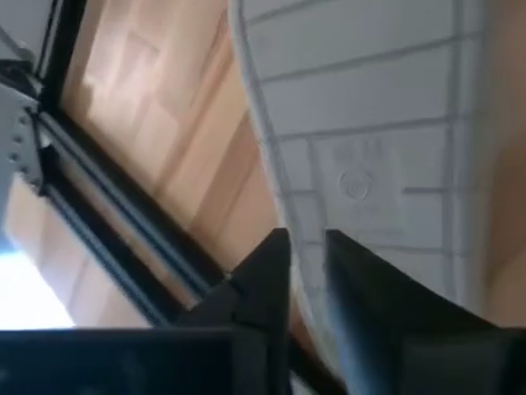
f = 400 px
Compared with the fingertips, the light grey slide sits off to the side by 2 cm right.
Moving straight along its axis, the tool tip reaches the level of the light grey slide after 6 cm.
